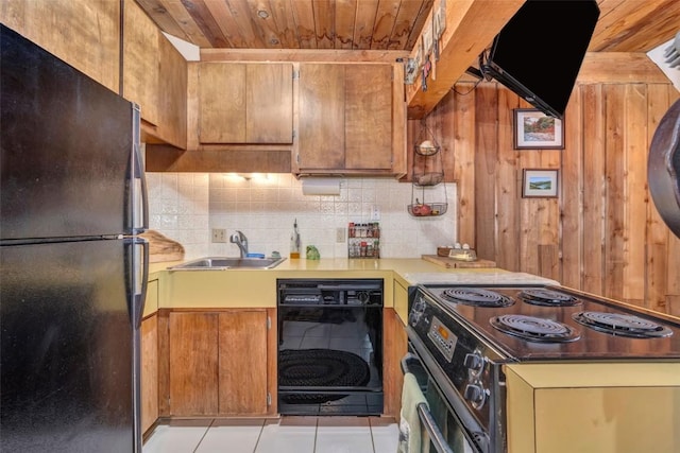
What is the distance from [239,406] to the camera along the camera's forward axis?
1933 mm

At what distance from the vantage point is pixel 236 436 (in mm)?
1877

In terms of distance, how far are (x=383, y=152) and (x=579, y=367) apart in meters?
1.76

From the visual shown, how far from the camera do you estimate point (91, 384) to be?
3.47 feet

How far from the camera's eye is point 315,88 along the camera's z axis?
7.24 ft

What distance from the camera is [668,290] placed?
8.04ft

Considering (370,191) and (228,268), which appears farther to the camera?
(370,191)

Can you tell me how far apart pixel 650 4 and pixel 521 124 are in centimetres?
88

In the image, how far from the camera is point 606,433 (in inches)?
22.5

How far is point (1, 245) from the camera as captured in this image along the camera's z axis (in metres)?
0.77

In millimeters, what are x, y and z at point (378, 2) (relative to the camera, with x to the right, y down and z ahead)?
(221, -1279, 1911)

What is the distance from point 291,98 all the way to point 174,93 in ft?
2.35

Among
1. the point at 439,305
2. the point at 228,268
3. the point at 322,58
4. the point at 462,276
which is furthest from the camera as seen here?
the point at 322,58

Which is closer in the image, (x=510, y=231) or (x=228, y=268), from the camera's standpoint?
(x=228, y=268)

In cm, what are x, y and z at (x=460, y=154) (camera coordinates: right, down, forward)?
(90, -54, 249)

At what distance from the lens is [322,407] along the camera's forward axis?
197 centimetres

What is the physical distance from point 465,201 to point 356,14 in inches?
57.3

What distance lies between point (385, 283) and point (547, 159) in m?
1.62

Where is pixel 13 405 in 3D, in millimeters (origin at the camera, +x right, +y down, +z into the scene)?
(-772, 424, 791)

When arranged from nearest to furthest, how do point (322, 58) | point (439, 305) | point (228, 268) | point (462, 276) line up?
1. point (439, 305)
2. point (462, 276)
3. point (228, 268)
4. point (322, 58)

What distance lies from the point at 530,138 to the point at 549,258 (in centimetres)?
90

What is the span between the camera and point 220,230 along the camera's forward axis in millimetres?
2553

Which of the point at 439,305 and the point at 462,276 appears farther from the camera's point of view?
the point at 462,276
